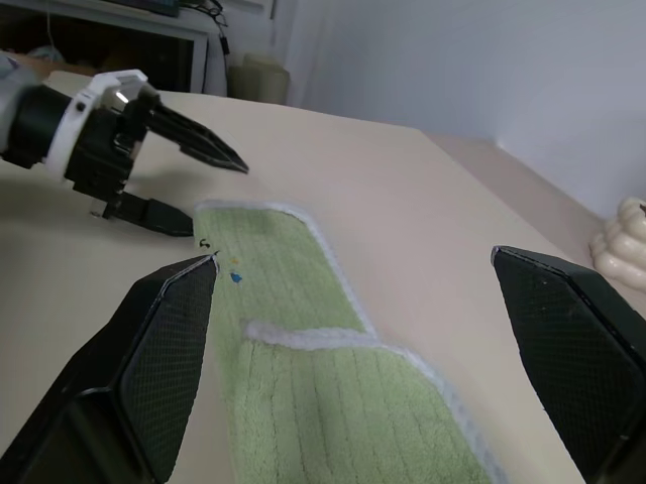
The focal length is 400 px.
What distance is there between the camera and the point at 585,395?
0.220 feet

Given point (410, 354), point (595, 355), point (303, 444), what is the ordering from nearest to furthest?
point (595, 355) < point (303, 444) < point (410, 354)

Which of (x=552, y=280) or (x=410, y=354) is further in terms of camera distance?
(x=410, y=354)

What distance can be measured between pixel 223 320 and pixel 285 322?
40 millimetres

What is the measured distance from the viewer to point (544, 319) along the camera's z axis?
79mm

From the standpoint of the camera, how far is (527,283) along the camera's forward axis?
8.6 centimetres

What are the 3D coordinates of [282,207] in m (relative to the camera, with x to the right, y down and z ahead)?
(-0.034, -0.033, 0.386)

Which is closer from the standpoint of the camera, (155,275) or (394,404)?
(155,275)

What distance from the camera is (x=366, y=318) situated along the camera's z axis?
291 mm

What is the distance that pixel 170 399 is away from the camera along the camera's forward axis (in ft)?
0.231

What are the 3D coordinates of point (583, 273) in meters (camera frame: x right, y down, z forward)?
(0.050, 0.006, 0.075)

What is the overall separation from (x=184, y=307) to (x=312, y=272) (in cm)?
24.1

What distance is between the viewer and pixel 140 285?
7.4 cm

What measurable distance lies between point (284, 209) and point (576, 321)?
0.328 metres

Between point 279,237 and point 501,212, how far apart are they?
330 millimetres

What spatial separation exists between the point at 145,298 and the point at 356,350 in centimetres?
20.9

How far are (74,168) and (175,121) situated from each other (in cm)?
6.9

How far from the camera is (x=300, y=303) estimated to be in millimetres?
287

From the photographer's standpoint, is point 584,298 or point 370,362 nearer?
point 584,298

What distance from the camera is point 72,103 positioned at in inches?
9.71

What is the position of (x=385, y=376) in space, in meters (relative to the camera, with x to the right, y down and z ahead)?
(0.042, 0.084, 0.249)

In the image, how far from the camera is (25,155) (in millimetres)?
246

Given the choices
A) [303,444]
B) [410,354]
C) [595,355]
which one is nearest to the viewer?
[595,355]
